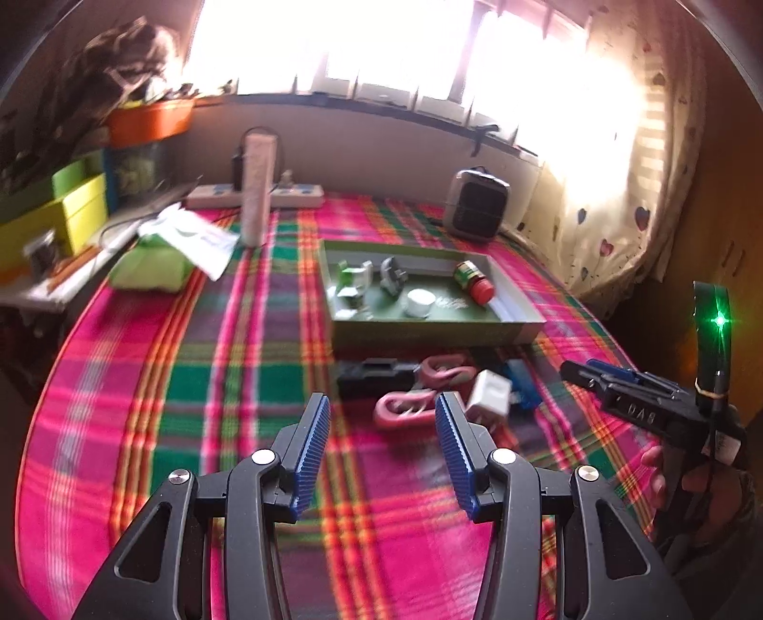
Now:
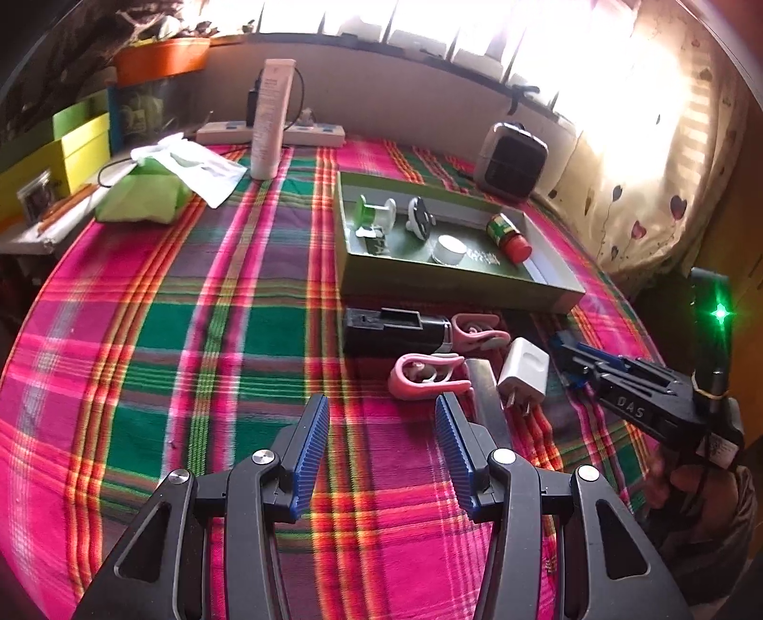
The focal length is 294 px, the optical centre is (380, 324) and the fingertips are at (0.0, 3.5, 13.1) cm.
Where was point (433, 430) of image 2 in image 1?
[413, 452]
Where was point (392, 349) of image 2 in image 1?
[376, 390]
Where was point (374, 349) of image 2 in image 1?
[360, 393]
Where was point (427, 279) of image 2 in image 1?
[401, 332]
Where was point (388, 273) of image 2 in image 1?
[368, 330]
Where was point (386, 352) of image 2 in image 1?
[371, 393]
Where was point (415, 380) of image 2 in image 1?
[397, 412]
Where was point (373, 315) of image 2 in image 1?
[358, 366]
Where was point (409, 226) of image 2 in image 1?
[384, 284]
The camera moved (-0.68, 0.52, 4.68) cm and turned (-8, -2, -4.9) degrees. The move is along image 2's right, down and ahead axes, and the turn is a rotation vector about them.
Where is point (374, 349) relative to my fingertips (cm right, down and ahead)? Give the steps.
Match in image 1: (360, 393)
Lens distortion: small
With the camera's turn undone = (360, 393) rotated by (8, 2, 4.9) degrees = (367, 349)
Disparity in x = 367 - 374 = -7 px, too small to triangulate
Depth by eye ~ 17.2 cm
Right of the camera = (x - centre x) * depth / focal length = (374 - 380) * 17.2 / 294 = -0.4 cm
Down from the camera = (y - centre y) * depth / focal length = (349 - 324) * 17.2 / 294 = 1.5 cm
Offset = (right, down, depth) - fingertips = (-0.4, 1.5, 17.2) - (0.0, 3.5, 13.1) = (-0.4, -2.0, 4.1) cm
Between the fingers? no
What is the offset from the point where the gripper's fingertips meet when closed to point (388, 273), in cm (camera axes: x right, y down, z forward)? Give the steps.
Match in image 1: (368, 330)
Lens distortion: too large to triangulate
Depth by eye ~ 19.1 cm
Right of the camera = (x - centre x) * depth / focal length = (388 - 380) * 19.1 / 294 = 0.5 cm
Down from the camera = (y - centre y) * depth / focal length = (273 - 324) * 19.1 / 294 = -3.3 cm
Offset = (right, down, depth) - fingertips = (0.5, -3.3, 19.1) - (0.0, 3.5, 13.1) = (0.5, -6.8, 6.0) cm
Between the fingers? no
